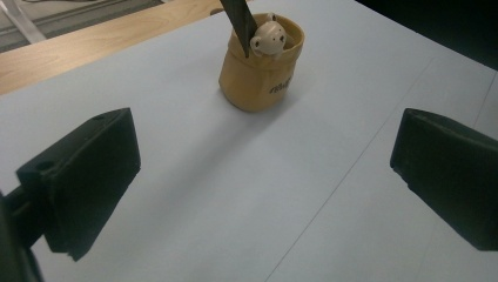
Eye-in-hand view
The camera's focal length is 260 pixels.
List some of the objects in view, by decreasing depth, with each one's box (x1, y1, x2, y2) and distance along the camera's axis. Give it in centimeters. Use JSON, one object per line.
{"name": "yellow cup", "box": [218, 14, 304, 112], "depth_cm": 25.7}
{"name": "white animal figurine", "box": [250, 13, 287, 59], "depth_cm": 21.3}

